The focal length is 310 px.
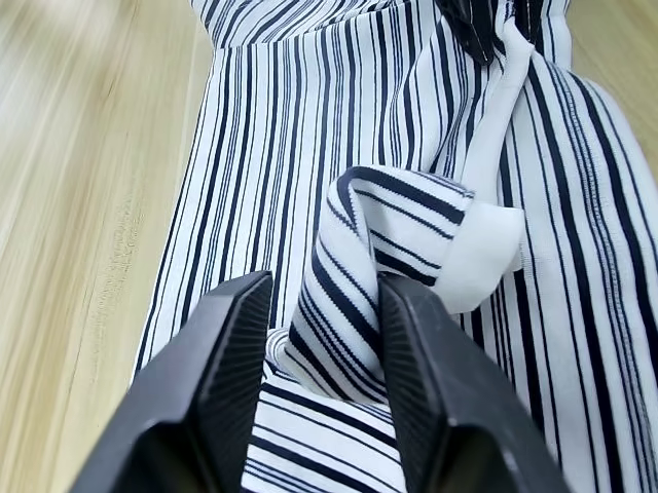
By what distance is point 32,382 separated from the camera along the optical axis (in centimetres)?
20.5

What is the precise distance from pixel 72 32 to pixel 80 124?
21.5cm

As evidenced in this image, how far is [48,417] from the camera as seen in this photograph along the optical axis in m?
0.190

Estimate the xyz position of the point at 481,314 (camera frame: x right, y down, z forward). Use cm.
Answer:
(6.1, 2.1, 12.7)

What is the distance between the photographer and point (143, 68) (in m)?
0.315

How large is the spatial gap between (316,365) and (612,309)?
0.111m

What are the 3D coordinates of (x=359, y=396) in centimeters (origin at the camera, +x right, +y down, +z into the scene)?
(0.9, 4.4, 10.2)

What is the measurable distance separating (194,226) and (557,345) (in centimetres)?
20.4

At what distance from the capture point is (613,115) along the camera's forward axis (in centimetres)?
13.7

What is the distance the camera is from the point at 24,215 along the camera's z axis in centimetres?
29.0

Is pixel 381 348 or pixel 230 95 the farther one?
pixel 230 95

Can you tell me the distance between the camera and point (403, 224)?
3.76 inches

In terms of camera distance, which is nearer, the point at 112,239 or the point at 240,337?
the point at 240,337

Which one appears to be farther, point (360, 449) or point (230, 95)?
point (230, 95)

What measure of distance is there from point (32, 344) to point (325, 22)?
0.314m

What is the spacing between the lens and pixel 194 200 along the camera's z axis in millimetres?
216

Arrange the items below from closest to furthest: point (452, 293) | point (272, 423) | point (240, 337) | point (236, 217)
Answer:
point (240, 337), point (452, 293), point (272, 423), point (236, 217)

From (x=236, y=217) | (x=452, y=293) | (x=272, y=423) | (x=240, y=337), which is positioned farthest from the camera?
(x=236, y=217)

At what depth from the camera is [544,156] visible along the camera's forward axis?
0.465 ft

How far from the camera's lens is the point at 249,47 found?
10.02 inches

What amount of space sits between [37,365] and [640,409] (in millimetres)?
322

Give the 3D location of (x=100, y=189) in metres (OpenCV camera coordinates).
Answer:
(-0.195, -0.063, 0.263)
